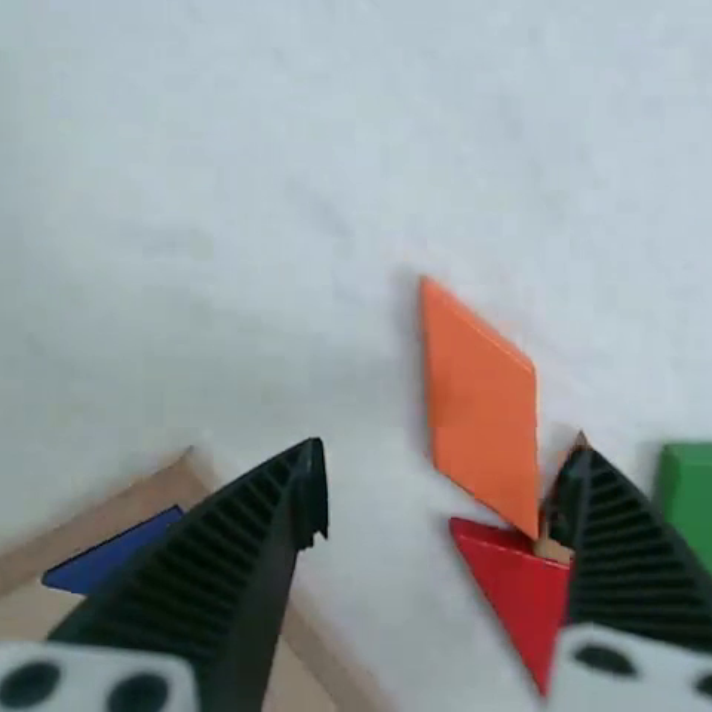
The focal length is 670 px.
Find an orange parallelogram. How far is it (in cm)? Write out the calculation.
Location: (479, 378)
Edge pixels: (427, 410), (535, 404)
Size in the image = √((535 − 427)² + (410 − 404)²) = 108 px
Actual size ≈ 2.6 cm
Distance from the camera = focal length × actual size / size in the image = 670 × 2.6 / 108 = 16.1 cm
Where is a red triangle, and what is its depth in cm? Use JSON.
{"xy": [522, 585], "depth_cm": 17.6}
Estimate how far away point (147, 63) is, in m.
0.14
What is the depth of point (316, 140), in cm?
14.9
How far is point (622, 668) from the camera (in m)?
0.07
